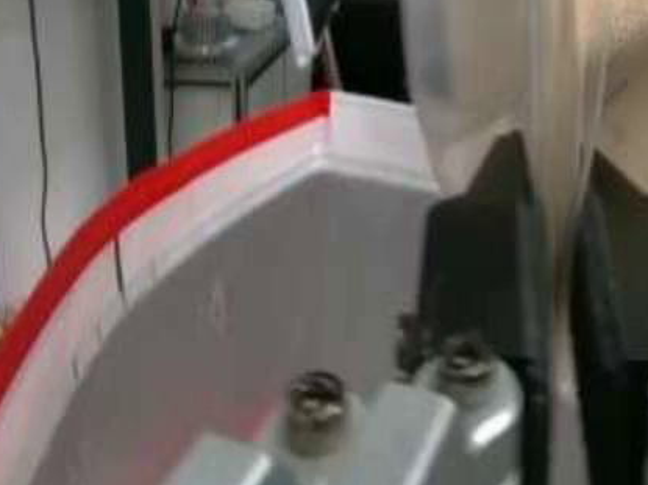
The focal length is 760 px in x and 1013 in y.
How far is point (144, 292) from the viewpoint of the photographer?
280 millimetres

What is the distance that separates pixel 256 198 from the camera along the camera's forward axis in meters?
0.339

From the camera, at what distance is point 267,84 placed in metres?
2.023

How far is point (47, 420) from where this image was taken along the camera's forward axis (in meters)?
0.220

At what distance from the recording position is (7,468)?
0.199 meters

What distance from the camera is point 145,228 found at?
0.947 ft

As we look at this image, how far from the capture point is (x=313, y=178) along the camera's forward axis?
0.365 m
